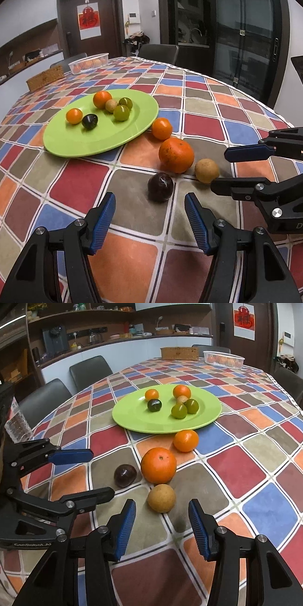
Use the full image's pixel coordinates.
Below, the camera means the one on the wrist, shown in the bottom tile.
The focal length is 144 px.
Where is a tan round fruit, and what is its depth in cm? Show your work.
Location: (161, 498)
Endpoints: (155, 511), (169, 485)
Apparent size = sqrt((169 - 155)^2 + (511 - 485)^2) = 30 px
True size: about 2.9 cm
Distance from the camera = focal length * true size / apparent size = 144 * 2.9 / 30 = 13.9 cm
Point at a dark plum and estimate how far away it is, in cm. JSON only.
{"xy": [125, 475], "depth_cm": 15.7}
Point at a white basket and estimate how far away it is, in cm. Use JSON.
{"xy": [224, 358], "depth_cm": 57.6}
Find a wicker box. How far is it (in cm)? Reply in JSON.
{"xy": [179, 353], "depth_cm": 74.2}
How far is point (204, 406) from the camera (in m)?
0.262
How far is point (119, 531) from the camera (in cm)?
8.0
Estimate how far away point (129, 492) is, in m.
0.163
